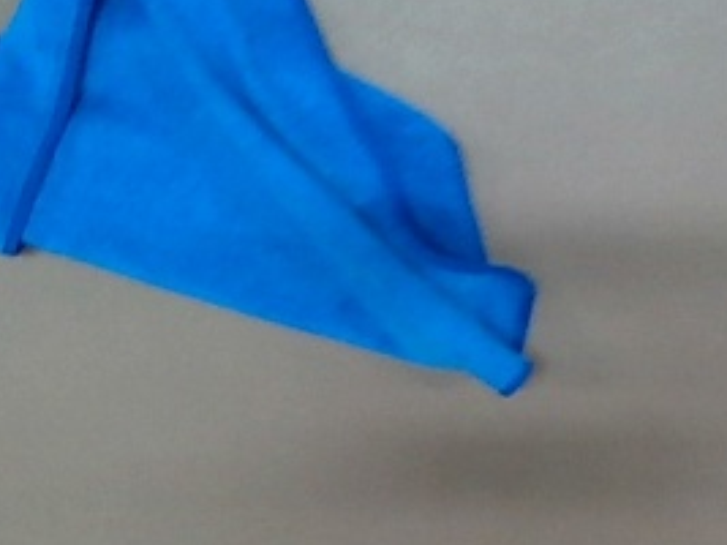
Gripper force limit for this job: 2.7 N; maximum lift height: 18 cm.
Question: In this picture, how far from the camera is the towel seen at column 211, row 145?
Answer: 47.7 centimeters

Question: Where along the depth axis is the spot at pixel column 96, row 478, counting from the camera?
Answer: 51.6 centimeters

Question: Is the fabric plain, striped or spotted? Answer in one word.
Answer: Plain

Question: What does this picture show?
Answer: A piece of blue fabric with folds in it lies on a plain greyish-beige surface.

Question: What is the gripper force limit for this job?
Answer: The gripper force limit is 2.7 N.

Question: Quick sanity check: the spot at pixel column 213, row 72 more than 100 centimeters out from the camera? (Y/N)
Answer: N

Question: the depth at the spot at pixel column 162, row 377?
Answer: 50.3 centimeters

